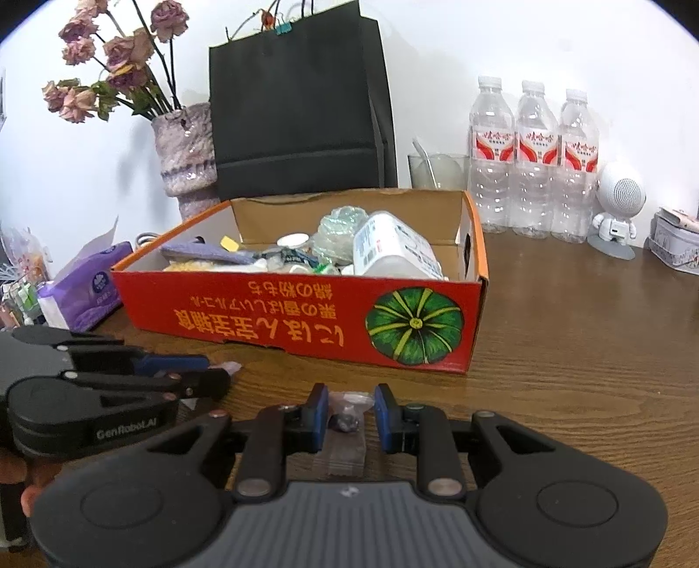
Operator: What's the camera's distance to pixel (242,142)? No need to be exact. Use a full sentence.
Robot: In camera coordinates, pixel (242,142) has a depth of 40 centimetres.
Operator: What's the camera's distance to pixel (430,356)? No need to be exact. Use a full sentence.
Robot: In camera coordinates, pixel (430,356) has a depth of 20 centimetres.
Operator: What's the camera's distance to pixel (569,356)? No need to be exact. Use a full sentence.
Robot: In camera coordinates, pixel (569,356) has a depth of 20 centimetres.
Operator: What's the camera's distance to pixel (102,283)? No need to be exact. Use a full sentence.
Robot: In camera coordinates, pixel (102,283) has a depth of 31 centimetres.
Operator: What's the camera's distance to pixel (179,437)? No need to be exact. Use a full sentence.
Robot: In camera coordinates, pixel (179,437) has a depth of 7 centimetres.
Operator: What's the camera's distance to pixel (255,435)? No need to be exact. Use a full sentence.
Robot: In camera coordinates, pixel (255,435) has a depth of 8 centimetres.
